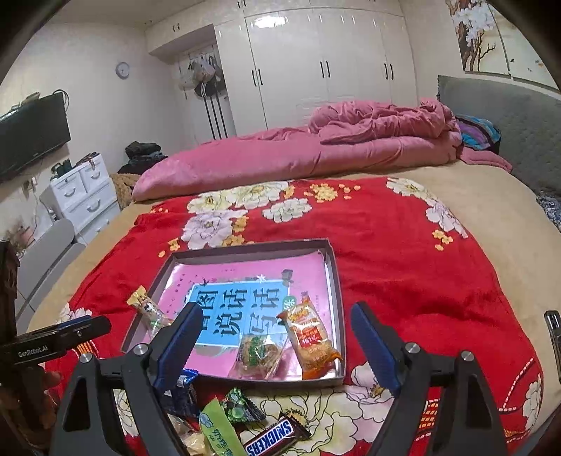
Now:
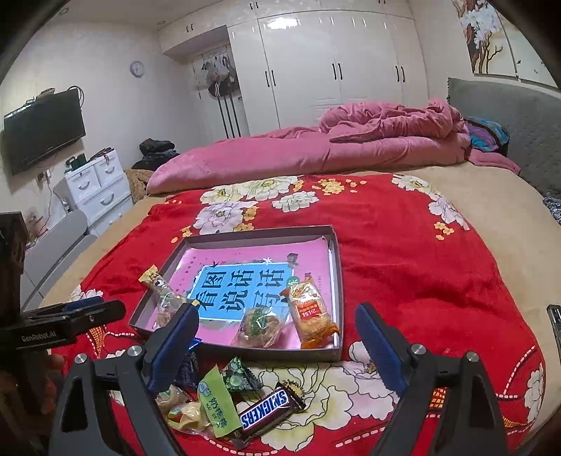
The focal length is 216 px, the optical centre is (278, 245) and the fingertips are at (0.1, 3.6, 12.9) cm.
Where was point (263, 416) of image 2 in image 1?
[268, 447]
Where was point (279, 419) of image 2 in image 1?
[285, 448]
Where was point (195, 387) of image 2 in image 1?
[196, 417]
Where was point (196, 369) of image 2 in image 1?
[195, 402]
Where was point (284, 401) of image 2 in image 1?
[288, 431]
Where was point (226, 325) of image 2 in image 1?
[222, 351]
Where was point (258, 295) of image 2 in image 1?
[253, 317]
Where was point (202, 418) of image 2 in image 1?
[207, 449]
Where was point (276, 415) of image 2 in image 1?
[281, 444]
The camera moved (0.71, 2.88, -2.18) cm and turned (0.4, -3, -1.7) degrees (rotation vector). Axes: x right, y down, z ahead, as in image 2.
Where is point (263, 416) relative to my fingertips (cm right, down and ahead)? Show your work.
Same point in image 1: (268, 447)
Lens distortion: too large to triangulate
Depth by eye ≈ 15.8 cm
Right of the camera ≈ -1.4 cm
Down from the camera ≈ 16.3 cm
From the fingertips = (right, down, depth) - fingertips = (-1.4, 16.3, 15.8) - (0.1, 3.6, 12.9) = (-1.5, 12.7, 2.9) cm
Between the fingers? no
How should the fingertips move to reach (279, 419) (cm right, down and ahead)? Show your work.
Same point in image 1: (285, 448)
Lens distortion: too large to triangulate
Depth by eye ≈ 16.1 cm
Right of the camera ≈ 0.2 cm
Down from the camera ≈ 17.1 cm
From the fingertips = (right, down, depth) - fingertips = (0.2, 17.1, 16.1) - (0.1, 3.6, 12.9) = (0.1, 13.5, 3.2) cm
Between the fingers? no
